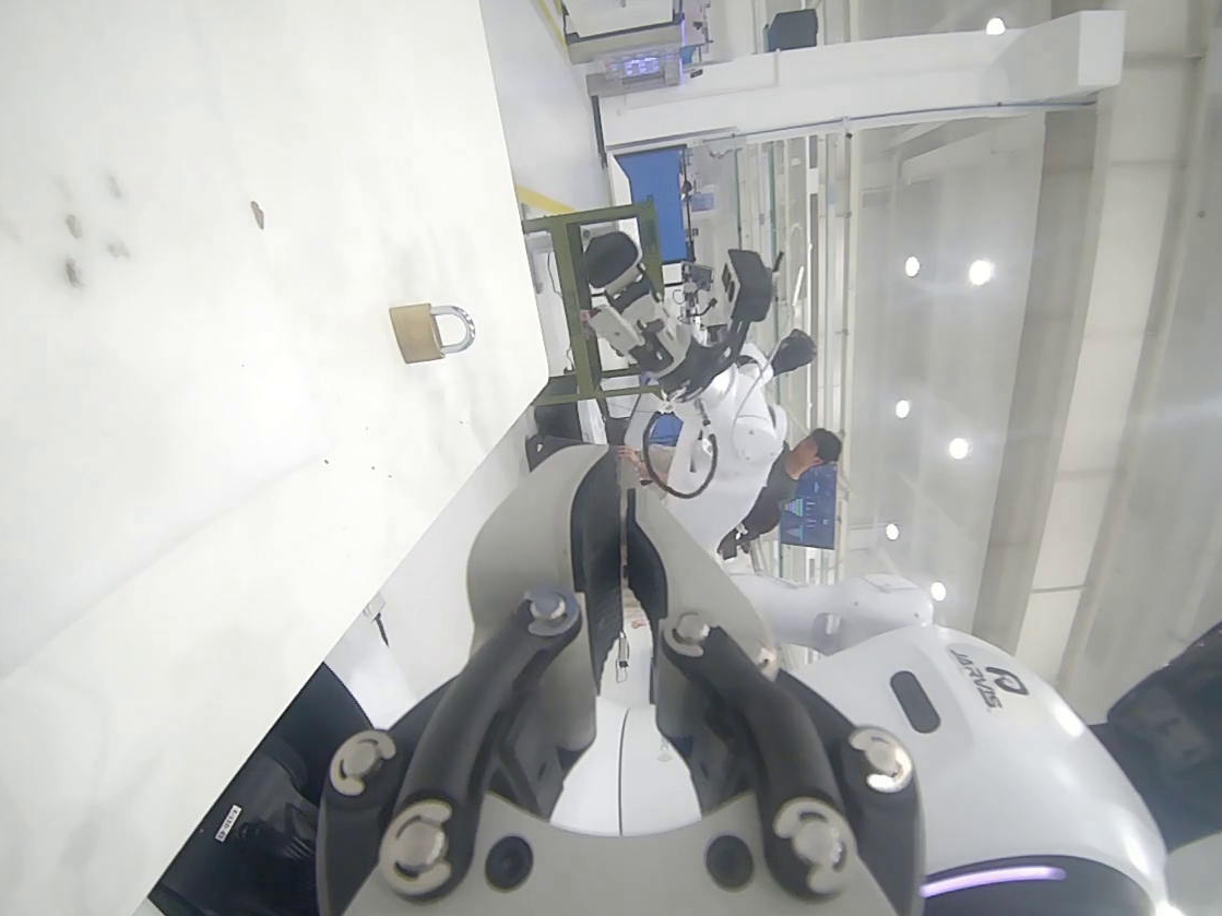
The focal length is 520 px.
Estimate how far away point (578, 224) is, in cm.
185.5
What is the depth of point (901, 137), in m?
4.48
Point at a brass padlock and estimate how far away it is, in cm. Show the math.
Location: (416, 322)
Opposite edges: (430, 306), (436, 359)
Apparent size = √((436 - 430)² + (359 - 306)²) = 53 px
True size ≈ 4.2 cm
Distance from the camera = focal length × true size / apparent size = 520 × 4.2 / 53 = 41.2 cm
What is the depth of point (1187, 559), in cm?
299.4
